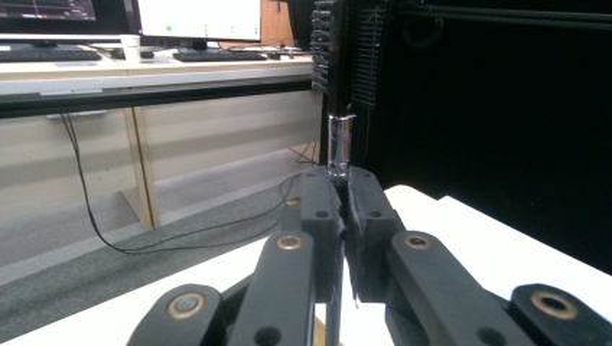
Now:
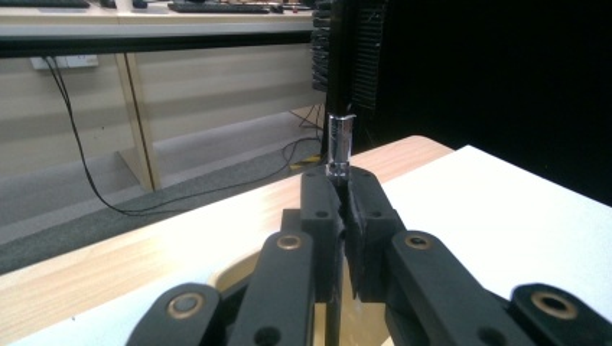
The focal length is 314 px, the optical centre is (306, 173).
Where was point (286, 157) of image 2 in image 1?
[283, 193]
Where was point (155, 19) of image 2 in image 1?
[161, 69]
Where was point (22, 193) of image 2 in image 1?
[24, 233]
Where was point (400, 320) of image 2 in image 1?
on the gripper
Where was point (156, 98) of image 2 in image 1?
[159, 140]
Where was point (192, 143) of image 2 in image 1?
[192, 180]
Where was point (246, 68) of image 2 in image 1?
[245, 110]
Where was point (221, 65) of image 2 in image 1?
[221, 108]
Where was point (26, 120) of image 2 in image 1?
[35, 164]
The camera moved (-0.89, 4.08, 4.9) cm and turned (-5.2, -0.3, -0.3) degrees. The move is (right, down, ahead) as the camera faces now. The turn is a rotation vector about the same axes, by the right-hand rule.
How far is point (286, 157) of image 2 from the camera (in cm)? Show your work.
Same point in image 1: (283, 193)
Lens distortion: small
Corrected for the turn = (283, 193) rotated by (5.2, 0.3, 0.3) degrees = (285, 164)
Disparity in y = 164 - 157 = 7 px, too small to triangulate
Depth by eye ≈ 182.5 cm
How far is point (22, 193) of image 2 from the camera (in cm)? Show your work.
Same point in image 1: (24, 233)
Lens distortion: small
Corrected for the turn = (24, 233) rotated by (5.2, 0.3, 0.3) degrees = (30, 202)
Disparity in y = 202 - 193 = 9 px, too small to triangulate
Depth by eye ≈ 126.9 cm
